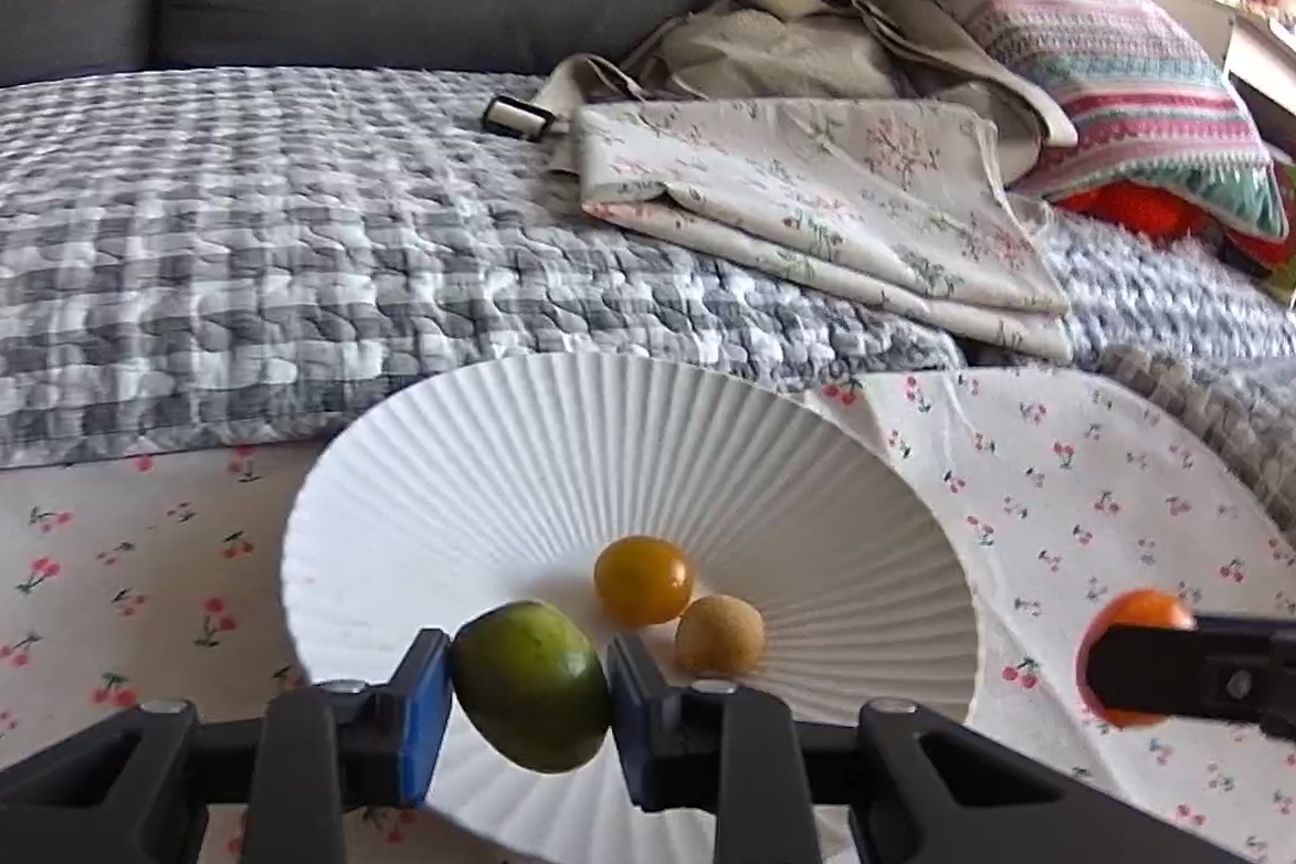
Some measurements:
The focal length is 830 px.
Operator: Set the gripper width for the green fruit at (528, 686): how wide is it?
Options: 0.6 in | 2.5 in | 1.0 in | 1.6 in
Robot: 1.0 in
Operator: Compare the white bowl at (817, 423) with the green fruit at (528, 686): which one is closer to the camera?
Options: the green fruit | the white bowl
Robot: the green fruit
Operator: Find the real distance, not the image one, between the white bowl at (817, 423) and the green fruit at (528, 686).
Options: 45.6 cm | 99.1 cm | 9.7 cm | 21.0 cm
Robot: 21.0 cm
